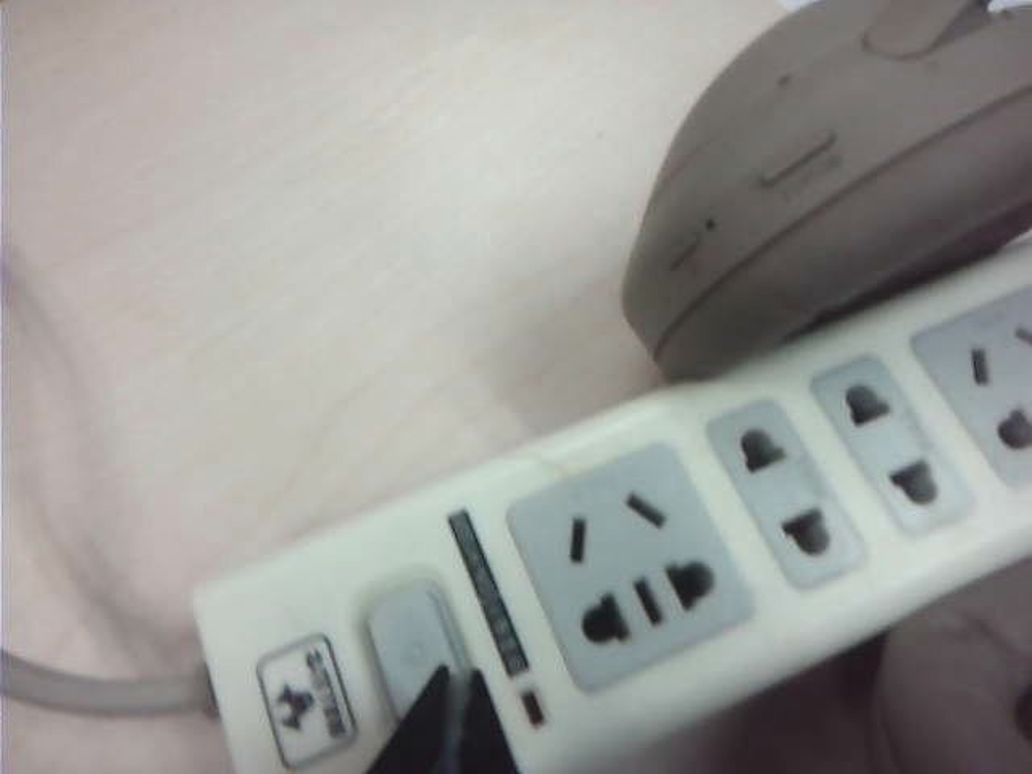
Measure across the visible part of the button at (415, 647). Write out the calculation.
Physical size ~ 1.3 cm
Edges: (378, 660), (456, 634)
Size in pixels = sqrt((456 - 378)**2 + (660 - 634)**2) = 82 px
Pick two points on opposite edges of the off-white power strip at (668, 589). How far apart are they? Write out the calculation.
Physical size ~ 5.3 cm
Edges: (596, 418), (718, 708)
Size in pixels = sqrt((718 - 596)**2 + (708 - 418)**2) = 315 px
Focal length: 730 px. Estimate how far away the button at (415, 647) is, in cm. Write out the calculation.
Depth = focal length * physical size / size in pixels = 730 * 1.3 / 82 = 11.6 cm
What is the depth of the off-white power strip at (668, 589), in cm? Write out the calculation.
Depth = focal length * physical size / size in pixels = 730 * 5.3 / 315 = 12.3 cm
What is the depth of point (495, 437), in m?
0.173
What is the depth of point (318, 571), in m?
0.126
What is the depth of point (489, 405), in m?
0.176
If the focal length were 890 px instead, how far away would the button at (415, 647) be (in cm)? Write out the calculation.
Depth = focal length * physical size / size in pixels = 890 * 1.3 / 82 = 14.1 cm
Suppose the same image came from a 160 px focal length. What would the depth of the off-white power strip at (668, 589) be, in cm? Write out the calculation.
Depth = focal length * physical size / size in pixels = 160 * 5.3 / 315 = 2.7 cm
